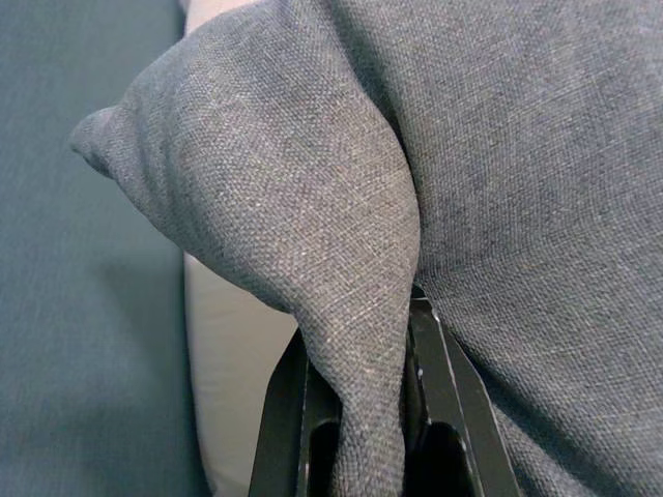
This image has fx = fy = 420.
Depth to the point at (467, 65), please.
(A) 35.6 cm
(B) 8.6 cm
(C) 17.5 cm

B

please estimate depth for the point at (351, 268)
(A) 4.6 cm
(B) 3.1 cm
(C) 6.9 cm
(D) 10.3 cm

C

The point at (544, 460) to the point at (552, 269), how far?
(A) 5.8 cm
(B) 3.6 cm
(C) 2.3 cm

B

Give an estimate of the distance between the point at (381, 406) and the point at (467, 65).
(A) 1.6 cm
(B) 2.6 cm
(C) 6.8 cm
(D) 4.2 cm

C

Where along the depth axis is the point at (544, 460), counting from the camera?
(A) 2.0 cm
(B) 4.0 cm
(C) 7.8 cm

C

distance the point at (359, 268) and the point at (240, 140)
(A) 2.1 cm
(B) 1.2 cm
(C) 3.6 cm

C

